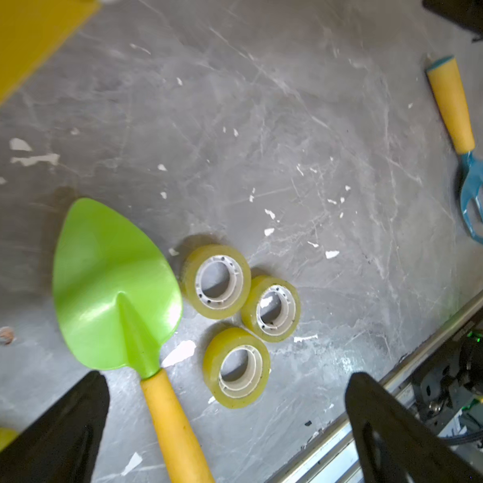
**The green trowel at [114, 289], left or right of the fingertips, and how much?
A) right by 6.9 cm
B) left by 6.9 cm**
B

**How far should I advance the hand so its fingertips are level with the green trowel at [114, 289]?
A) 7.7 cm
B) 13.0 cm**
A

